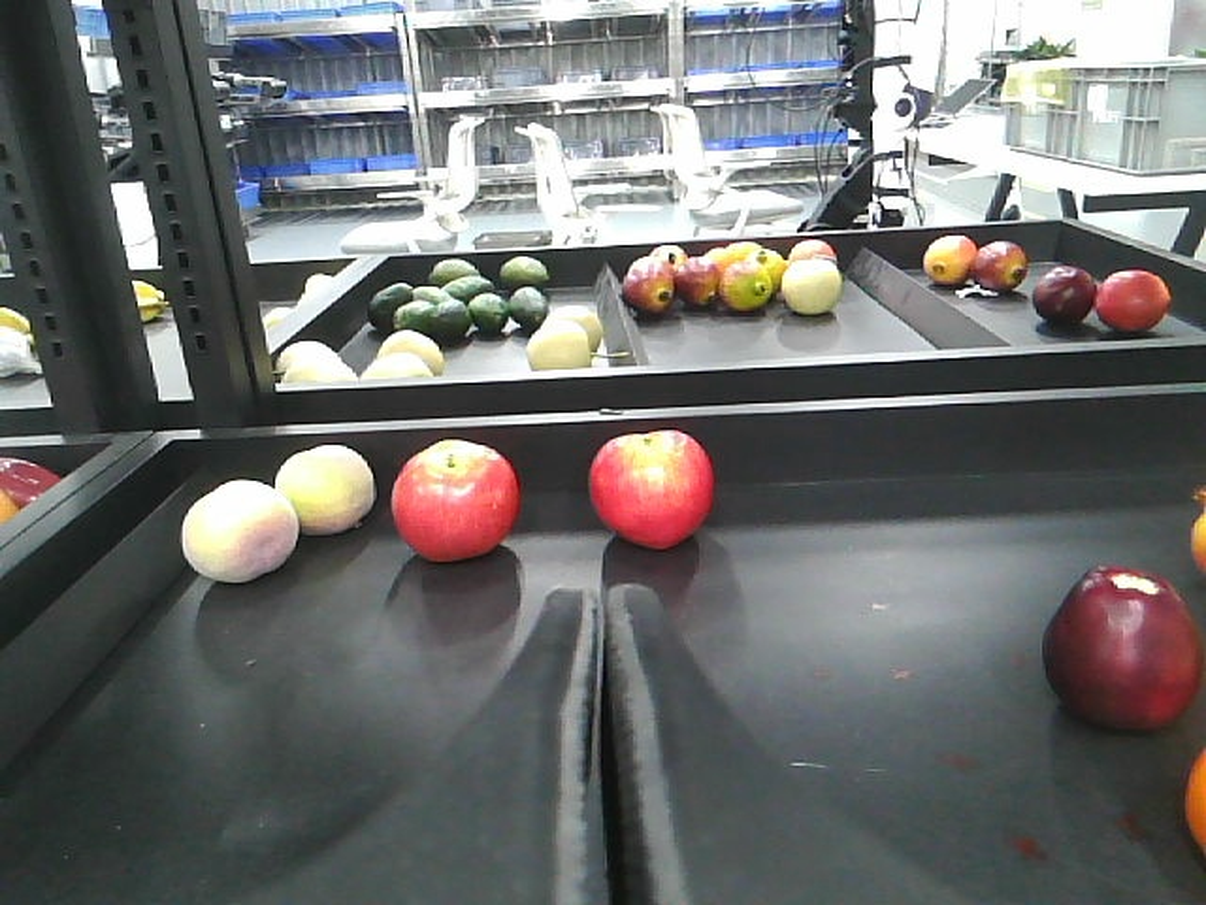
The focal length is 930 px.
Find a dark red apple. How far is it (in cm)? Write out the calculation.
Pixel: (1124, 647)
Edge pixels: (1122, 568), (1122, 730)
Size in pixels = 730 - 568 = 162 px
Actual size: about 8.5 cm
Distance from the camera = focal length * actual size / size in pixels = 930 * 8.5 / 162 = 48.8 cm
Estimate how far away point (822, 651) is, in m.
0.598
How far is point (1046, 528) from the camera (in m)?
0.731
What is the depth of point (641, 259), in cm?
143.3
